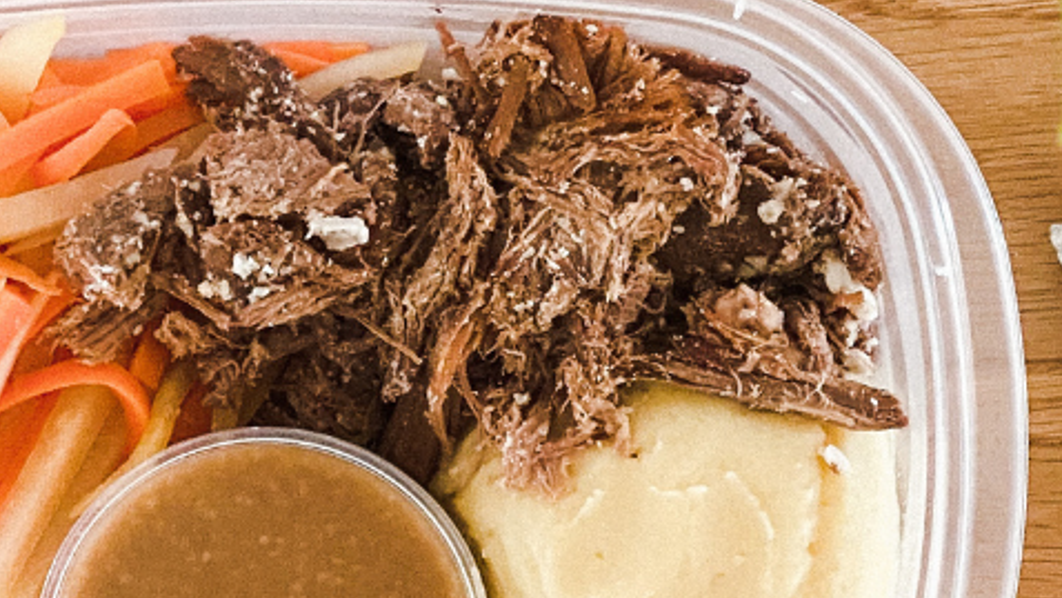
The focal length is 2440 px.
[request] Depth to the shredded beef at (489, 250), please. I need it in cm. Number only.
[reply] 38.7
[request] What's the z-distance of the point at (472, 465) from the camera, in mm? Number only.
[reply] 406
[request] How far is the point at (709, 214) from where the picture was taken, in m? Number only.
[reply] 0.390
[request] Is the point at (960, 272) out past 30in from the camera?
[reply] No
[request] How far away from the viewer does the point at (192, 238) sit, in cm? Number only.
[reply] 38.3
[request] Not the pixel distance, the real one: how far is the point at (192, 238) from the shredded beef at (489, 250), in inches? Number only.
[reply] 1.8
